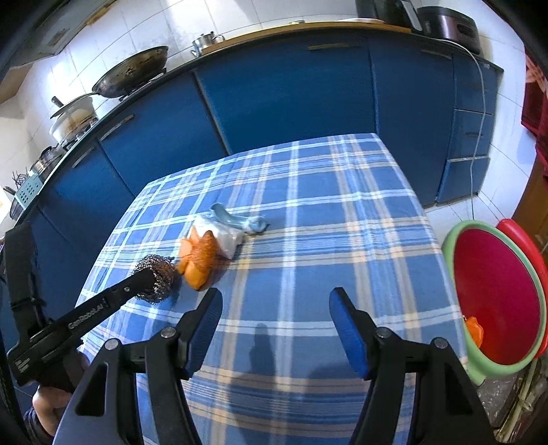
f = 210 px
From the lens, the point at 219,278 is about 8.3 inches away.
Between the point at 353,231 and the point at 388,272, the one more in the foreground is the point at 388,272.
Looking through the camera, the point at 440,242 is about 27.7 inches away.
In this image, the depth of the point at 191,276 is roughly 7.6 inches.
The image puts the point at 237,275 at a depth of 8.2 inches.
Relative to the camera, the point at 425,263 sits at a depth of 6.2 inches.
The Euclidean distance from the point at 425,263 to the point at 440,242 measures 31.5 inches.
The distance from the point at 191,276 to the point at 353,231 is 6.6 inches.
